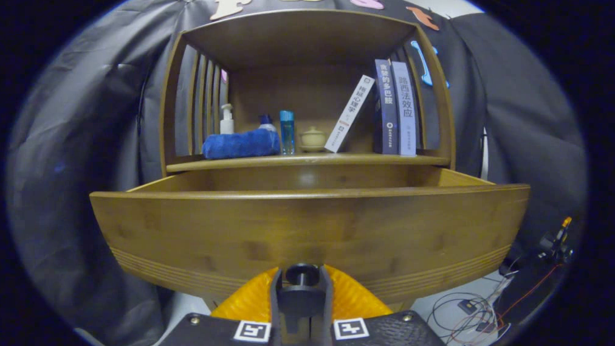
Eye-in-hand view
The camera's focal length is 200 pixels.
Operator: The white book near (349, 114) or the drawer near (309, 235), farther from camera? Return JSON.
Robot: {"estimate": "white book"}
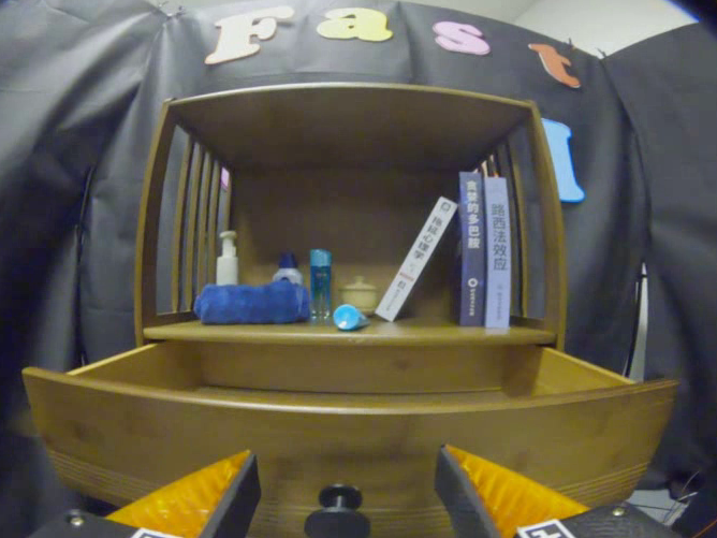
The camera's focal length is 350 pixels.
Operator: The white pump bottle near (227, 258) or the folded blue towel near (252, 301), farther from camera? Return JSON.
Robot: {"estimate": "white pump bottle"}
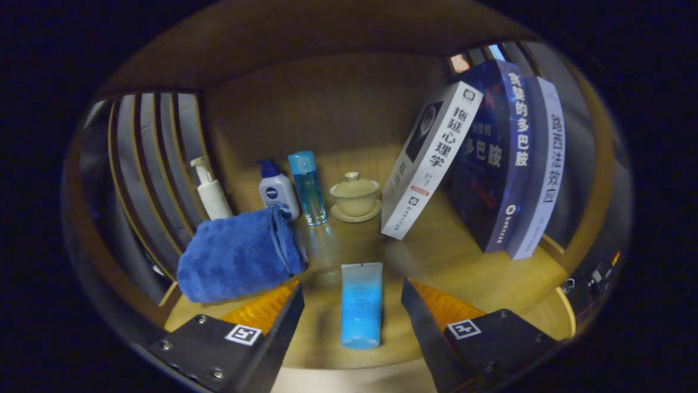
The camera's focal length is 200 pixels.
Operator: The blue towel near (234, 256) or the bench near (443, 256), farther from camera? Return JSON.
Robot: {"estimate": "bench"}
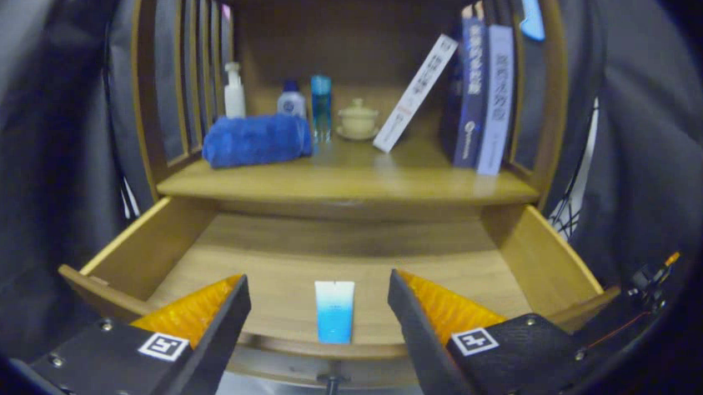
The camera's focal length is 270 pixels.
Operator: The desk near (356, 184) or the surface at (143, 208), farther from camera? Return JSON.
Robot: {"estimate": "surface at (143, 208)"}
